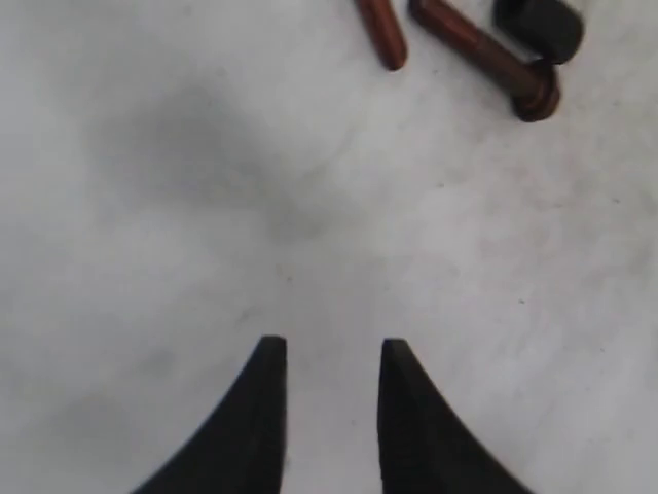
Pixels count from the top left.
The picture puts pixel [387, 447] at a depth of 4.1 inches.
Measured in 3D, the distance from pixel [246, 367] to pixel [539, 468] is 9.7 inches.
Between pixel [401, 444] and pixel [531, 450], the one more in the foreground is pixel [401, 444].
Pixel [246, 367] sits 4.0 inches from the camera.
The picture puts pixel [472, 455] at a depth of 3.1 inches.
In this image, the depth of pixel [539, 468] is roughly 11.0 inches.
The depth of pixel [245, 424] is 3.3 inches.
